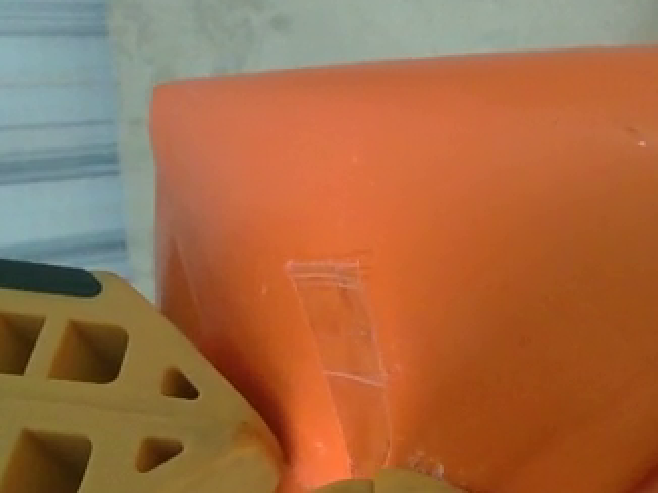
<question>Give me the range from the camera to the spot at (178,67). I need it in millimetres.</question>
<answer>Its depth is about 522 mm.</answer>
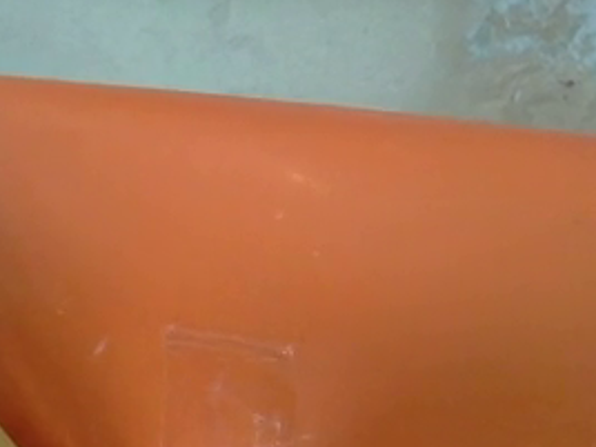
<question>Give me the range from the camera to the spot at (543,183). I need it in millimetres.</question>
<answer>Its depth is about 75 mm.</answer>
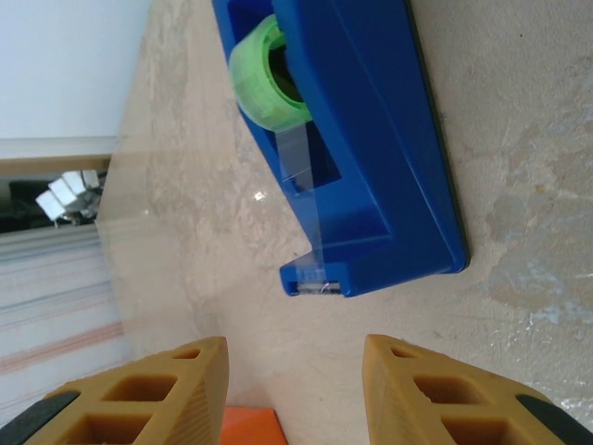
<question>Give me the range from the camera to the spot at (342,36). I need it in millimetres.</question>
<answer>Its depth is about 133 mm.</answer>
